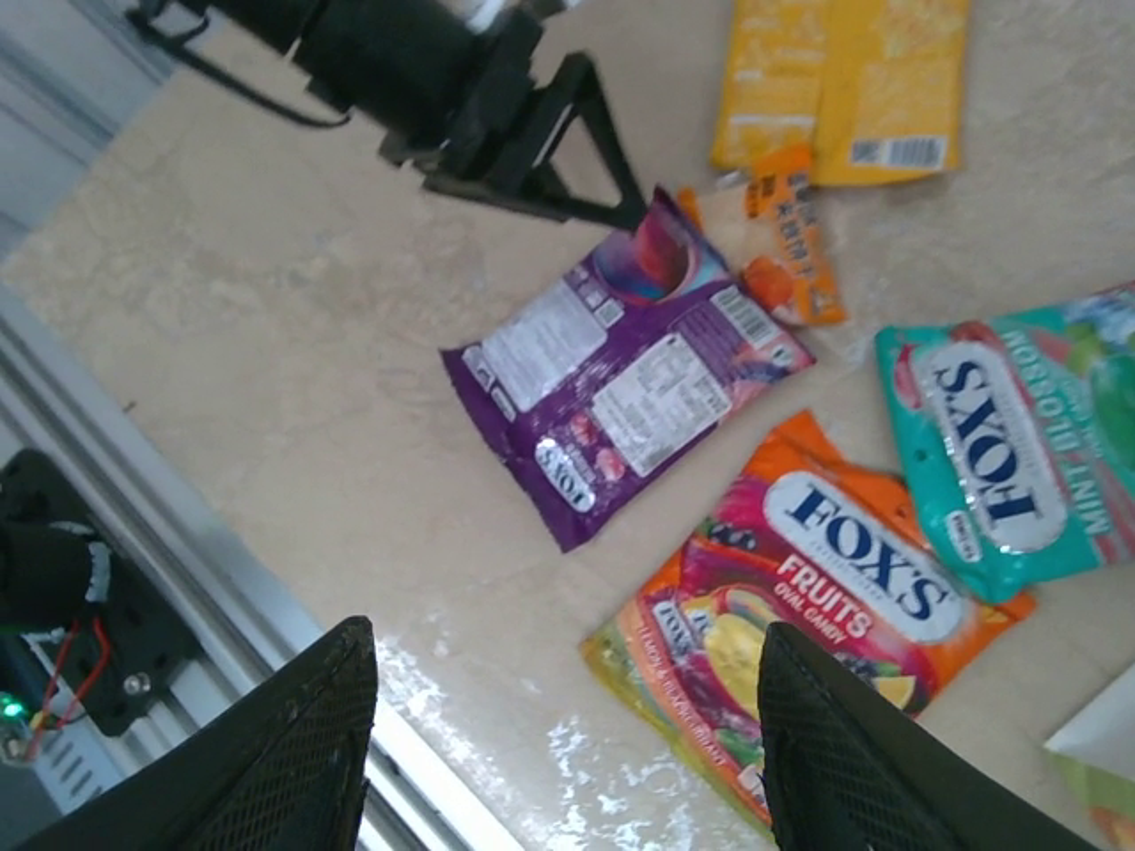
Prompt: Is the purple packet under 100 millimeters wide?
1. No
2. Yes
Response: 1. No

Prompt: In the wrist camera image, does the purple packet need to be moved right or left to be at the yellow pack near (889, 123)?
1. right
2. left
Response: 1. right

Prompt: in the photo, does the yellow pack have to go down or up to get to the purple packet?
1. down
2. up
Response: 1. down

